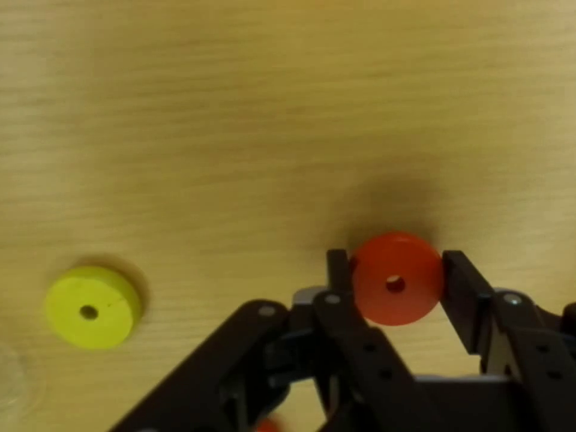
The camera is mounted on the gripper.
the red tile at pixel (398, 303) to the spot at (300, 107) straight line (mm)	83
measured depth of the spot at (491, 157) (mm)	164
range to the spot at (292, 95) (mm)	160
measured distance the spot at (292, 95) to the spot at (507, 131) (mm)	81
